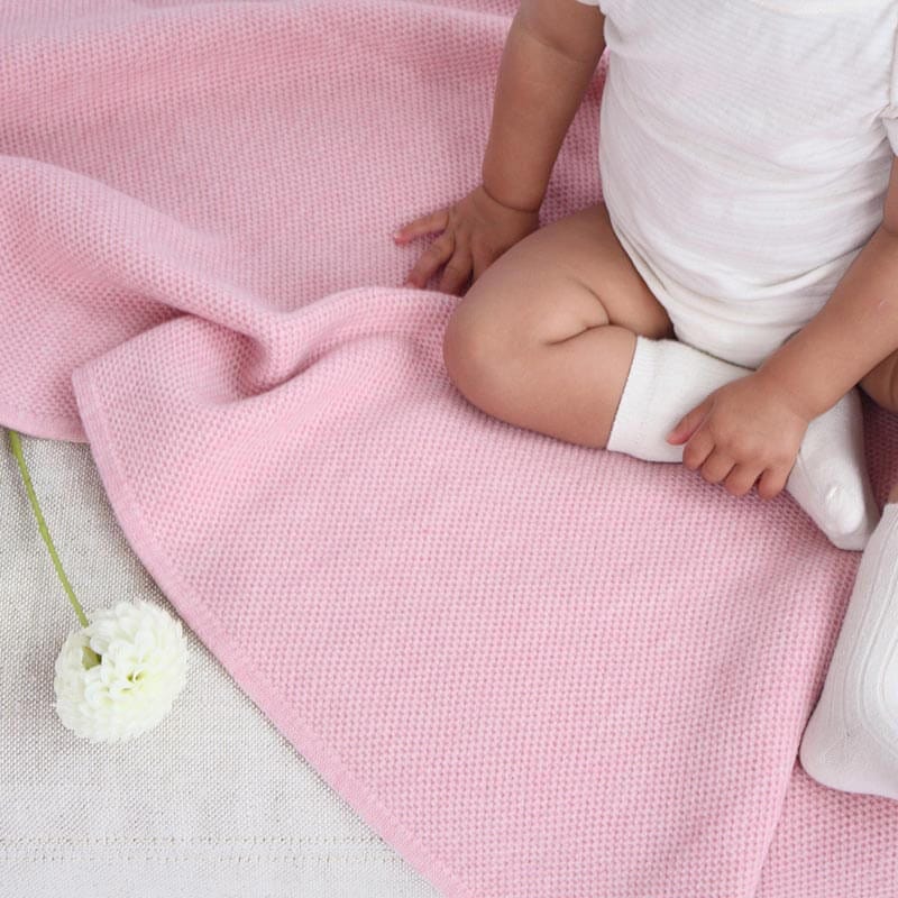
Looking through the camera, the white sock seen at [817, 454] is about 82.4 centimeters away.
Straight-line distance, the green flower stem seen at [49, 541] to the white sock seen at [817, 454]: 33.4 centimeters.
Along the camera's viewing axis, the green flower stem seen at [49, 541] is 82.6 centimeters out.
The white sock seen at [817, 454] is approximately 5.1 centimeters in width.
